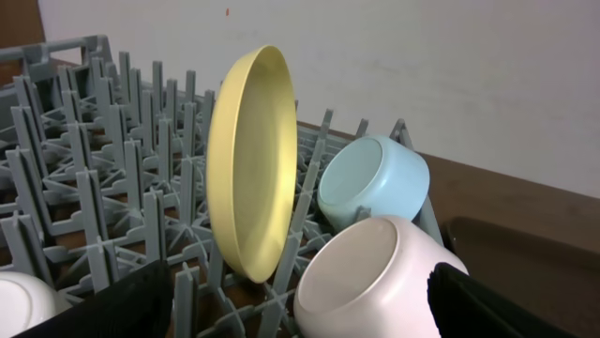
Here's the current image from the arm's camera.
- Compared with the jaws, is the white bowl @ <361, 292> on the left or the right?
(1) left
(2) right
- 2
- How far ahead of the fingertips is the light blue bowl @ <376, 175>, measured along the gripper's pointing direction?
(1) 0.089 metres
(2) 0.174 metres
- 2
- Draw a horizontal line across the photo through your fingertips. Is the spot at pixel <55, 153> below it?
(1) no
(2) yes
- 1
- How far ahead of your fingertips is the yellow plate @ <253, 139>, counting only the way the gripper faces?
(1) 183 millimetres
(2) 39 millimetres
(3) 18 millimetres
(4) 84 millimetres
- 1
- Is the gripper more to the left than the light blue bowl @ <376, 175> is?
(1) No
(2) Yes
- 2
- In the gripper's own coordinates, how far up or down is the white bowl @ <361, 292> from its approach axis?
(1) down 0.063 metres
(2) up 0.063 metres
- 1
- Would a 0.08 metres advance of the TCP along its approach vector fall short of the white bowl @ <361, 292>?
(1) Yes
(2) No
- 2
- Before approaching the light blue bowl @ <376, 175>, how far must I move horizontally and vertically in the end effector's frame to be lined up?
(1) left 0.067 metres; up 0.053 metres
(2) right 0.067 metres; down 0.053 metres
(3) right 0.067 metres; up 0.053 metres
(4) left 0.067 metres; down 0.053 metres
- 2
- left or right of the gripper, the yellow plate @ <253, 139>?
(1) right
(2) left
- 2
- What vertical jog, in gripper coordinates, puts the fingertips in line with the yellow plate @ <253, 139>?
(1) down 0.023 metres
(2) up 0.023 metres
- 1
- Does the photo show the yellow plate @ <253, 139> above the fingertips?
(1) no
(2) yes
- 2
